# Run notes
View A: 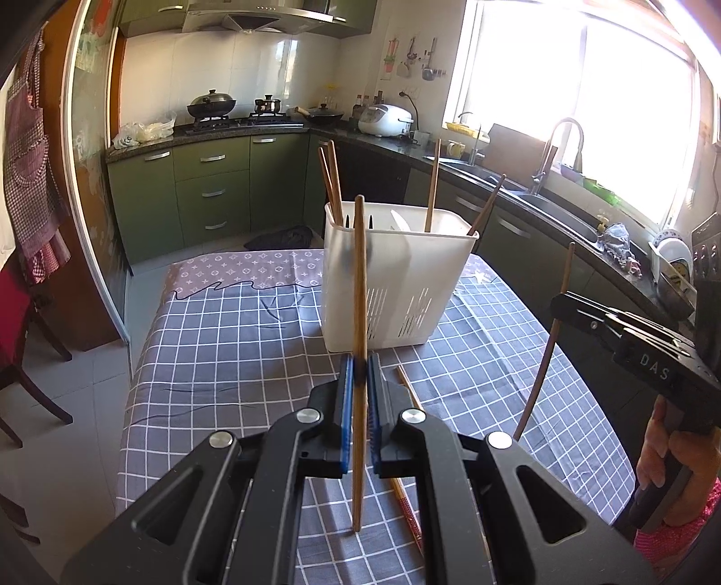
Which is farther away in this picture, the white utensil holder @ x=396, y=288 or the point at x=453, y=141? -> the point at x=453, y=141
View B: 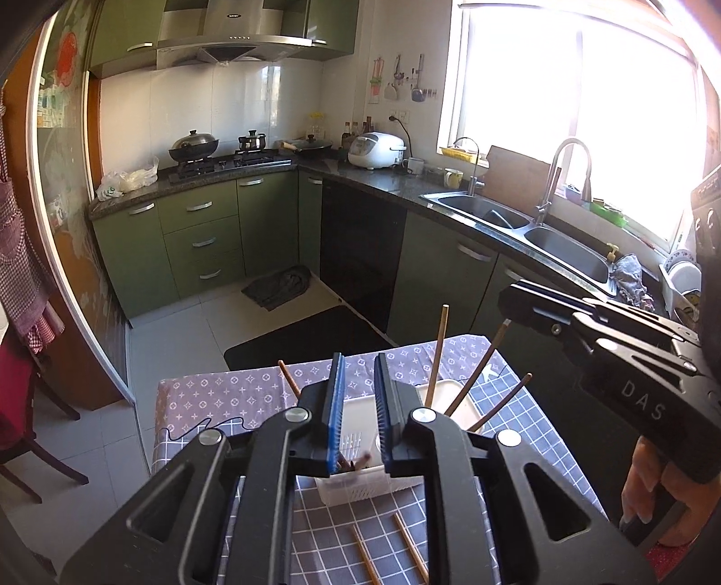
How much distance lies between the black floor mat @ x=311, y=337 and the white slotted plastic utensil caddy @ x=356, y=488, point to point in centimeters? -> 131.5 cm
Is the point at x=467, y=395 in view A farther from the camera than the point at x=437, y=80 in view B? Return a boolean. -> false
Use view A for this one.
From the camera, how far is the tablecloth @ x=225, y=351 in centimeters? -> 29.4 cm
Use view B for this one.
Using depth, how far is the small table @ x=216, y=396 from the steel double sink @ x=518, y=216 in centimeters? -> 124.8 cm
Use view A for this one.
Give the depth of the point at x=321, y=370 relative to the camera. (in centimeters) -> 29.8 cm
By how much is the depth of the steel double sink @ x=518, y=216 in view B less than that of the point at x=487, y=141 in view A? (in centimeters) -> 21.4 cm
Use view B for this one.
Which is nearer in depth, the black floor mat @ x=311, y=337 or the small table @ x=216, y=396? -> the small table
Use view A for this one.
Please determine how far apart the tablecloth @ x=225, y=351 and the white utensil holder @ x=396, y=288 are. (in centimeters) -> 20.7 cm
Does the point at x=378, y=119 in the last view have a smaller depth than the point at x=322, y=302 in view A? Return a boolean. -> false
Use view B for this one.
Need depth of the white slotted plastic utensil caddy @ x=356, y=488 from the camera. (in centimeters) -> 20.6 cm
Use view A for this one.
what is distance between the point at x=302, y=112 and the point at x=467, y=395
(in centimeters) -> 188.7 cm
